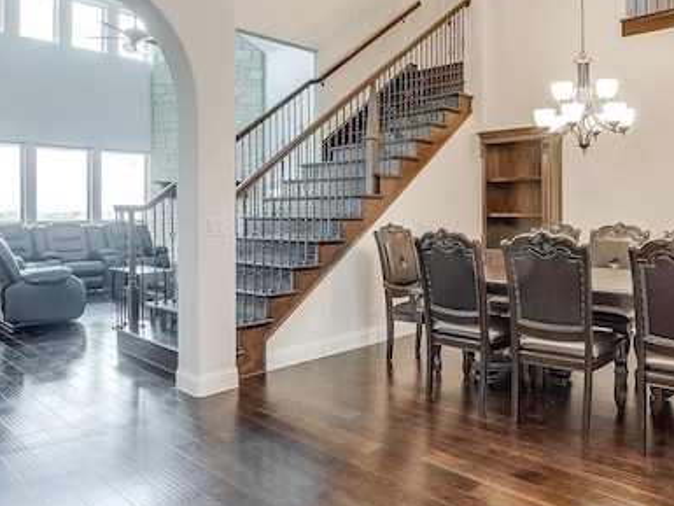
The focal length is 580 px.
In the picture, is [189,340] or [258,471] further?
[189,340]

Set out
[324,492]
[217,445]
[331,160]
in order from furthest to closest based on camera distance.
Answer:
[331,160] > [217,445] > [324,492]

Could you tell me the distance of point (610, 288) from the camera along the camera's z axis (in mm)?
3164

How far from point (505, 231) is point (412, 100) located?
1831mm

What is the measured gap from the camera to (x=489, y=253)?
594 cm

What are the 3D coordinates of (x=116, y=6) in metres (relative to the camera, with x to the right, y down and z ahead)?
(-3.90, -4.44, 10.73)

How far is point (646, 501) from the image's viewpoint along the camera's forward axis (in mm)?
2291

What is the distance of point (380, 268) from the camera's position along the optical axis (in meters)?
5.24

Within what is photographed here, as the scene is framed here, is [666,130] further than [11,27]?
No

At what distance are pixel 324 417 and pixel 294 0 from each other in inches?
192

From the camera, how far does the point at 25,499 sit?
263 cm

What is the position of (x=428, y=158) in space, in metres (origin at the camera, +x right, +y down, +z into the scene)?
(0.92, -0.94, 5.66)

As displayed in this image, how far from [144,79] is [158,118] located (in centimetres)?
73

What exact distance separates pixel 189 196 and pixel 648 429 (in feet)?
10.0

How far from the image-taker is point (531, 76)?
5.97 meters

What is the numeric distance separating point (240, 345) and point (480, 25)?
168 inches

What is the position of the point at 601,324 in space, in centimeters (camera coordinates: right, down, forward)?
(175, 47, 367)

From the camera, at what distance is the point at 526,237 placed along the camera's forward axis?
10.0 feet

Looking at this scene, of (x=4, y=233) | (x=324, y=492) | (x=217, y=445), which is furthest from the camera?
(x=4, y=233)

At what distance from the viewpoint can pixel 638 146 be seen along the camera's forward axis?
5.23 m

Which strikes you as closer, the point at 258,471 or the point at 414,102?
the point at 258,471

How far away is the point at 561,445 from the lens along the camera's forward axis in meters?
2.90

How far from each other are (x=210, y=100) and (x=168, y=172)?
747cm
